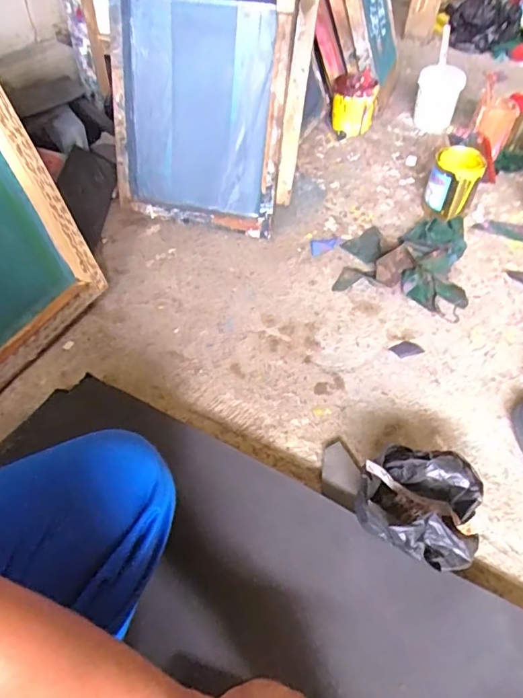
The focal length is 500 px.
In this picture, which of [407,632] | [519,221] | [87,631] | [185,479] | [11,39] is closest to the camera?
[87,631]

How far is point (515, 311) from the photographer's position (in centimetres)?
94.0

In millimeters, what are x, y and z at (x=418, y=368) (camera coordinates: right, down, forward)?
(272, 34, 859)

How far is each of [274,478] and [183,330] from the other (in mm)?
342

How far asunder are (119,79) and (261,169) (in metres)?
0.329

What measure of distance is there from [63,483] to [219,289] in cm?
54.5

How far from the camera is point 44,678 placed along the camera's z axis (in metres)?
0.326

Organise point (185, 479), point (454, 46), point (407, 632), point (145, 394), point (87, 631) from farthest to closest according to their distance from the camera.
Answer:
1. point (454, 46)
2. point (145, 394)
3. point (185, 479)
4. point (407, 632)
5. point (87, 631)

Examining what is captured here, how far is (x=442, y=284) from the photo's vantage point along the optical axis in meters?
0.957

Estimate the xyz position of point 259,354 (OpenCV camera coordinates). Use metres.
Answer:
(-0.003, 0.010, 0.877)

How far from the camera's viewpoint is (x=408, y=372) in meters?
0.856

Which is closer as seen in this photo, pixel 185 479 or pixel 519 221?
pixel 185 479

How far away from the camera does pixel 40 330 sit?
2.780 feet

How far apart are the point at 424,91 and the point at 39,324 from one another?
1155 millimetres

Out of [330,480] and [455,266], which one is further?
[455,266]

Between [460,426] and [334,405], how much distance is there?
7.87 inches

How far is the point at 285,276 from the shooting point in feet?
3.312

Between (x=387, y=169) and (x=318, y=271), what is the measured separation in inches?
16.78

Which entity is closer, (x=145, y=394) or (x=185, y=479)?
(x=185, y=479)

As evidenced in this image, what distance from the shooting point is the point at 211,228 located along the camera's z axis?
1.084 meters

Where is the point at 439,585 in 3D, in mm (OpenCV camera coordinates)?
(212, 282, 593)

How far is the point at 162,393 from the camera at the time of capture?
2.725 feet

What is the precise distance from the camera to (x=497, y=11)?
1617mm
